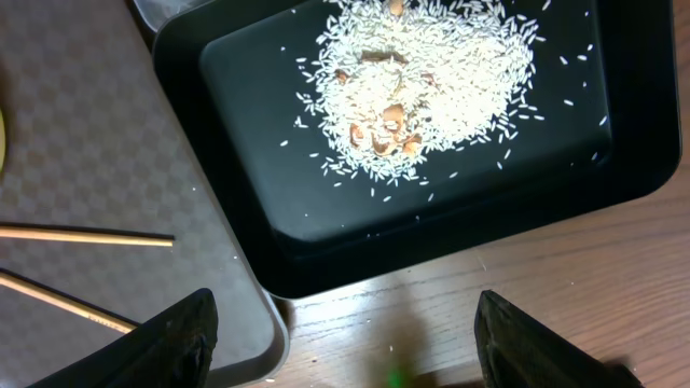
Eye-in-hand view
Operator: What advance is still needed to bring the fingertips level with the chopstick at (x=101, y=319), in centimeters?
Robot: The fingertips would draw even with the chopstick at (x=101, y=319) after a forward move of 15.2 centimeters.
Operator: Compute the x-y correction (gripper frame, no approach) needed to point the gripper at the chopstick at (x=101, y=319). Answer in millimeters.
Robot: The in-plane displacement from the gripper axis to the chopstick at (x=101, y=319) amounts to 207 millimeters left and 152 millimeters down.
